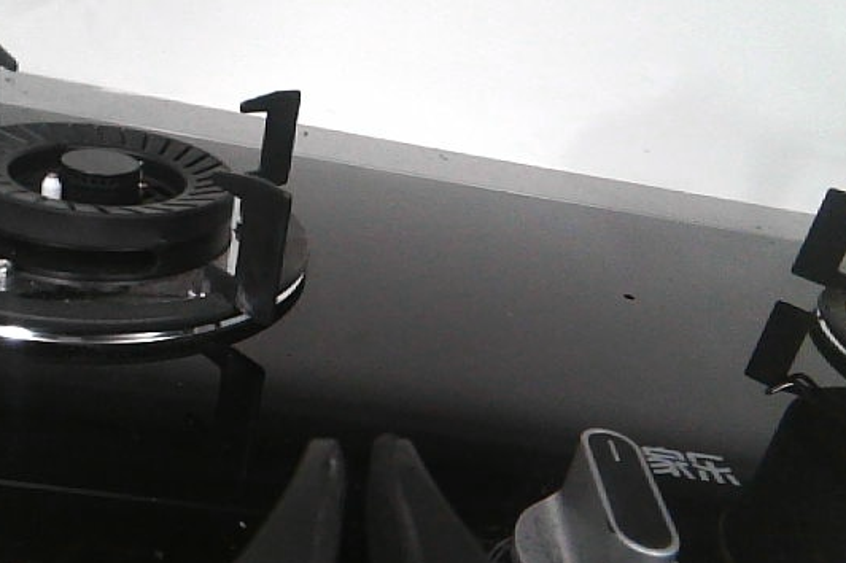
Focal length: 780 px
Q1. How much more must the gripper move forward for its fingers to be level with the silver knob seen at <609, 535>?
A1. Close to 46 mm.

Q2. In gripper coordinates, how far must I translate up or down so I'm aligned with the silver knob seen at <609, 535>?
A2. It's 44 mm down.

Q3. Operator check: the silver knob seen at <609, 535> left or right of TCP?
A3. Right, that's it.

